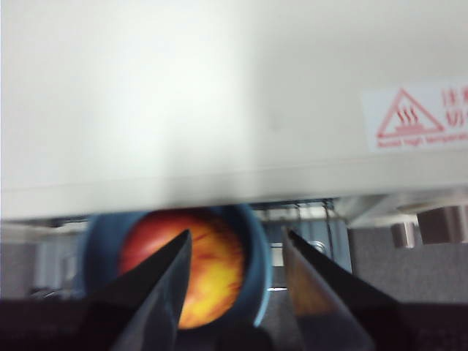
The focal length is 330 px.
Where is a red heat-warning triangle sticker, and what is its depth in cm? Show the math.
Pixel: (414, 115)
Edge pixels: (414, 84), (419, 148)
Size in the image = √((419 − 414)² + (148 − 84)²) = 64 px
True size ≈ 2.2 cm
Distance = focal length × true size / size in the image = 330 × 2.2 / 64 = 11.3 cm
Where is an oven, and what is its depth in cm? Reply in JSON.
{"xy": [183, 95], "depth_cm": 13.0}
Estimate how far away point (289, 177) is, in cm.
11.7
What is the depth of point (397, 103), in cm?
11.3
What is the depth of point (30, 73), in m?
0.147
